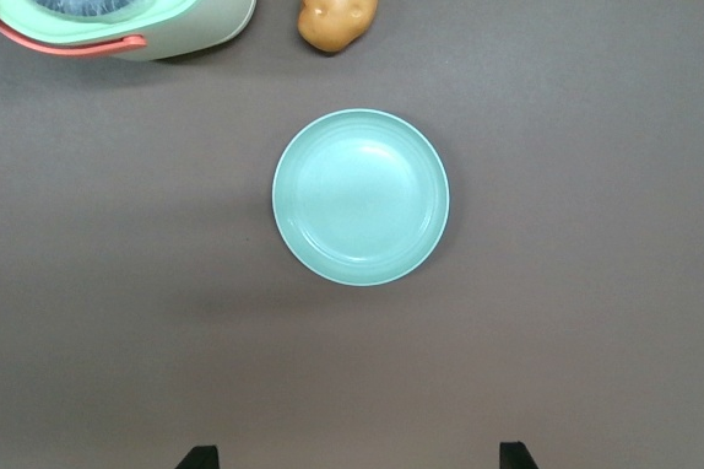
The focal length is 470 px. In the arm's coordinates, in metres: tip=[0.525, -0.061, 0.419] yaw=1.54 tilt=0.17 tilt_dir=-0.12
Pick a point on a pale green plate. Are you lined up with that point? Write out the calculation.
Pale green plate: at (361, 197)
Where the gripper would land: (392, 216)
Gap right in the picture: about -0.036 m
Gap up in the picture: about 0.023 m
Picture right, in the arm's axes = (cos(yaw), sin(yaw)) = (cos(1.54), sin(1.54)) = (0.031, 1.000)
Picture up, in the arm's axes = (-sin(yaw), cos(yaw)) = (-1.000, 0.031)
Move = gap right * picture right + gap up * picture up = -0.036 * (0.031, 1.000) + 0.023 * (-1.000, 0.031) = (-0.024, -0.035) m
Goal = tip + move = (0.525, -0.061) + (-0.024, -0.035) = (0.501, -0.096) m
Distance to move = sqrt((-0.024)^2 + (-0.035)^2) = 0.042 m
Lined up (within 0.02 m)? 0.042 >= 0.02, so no
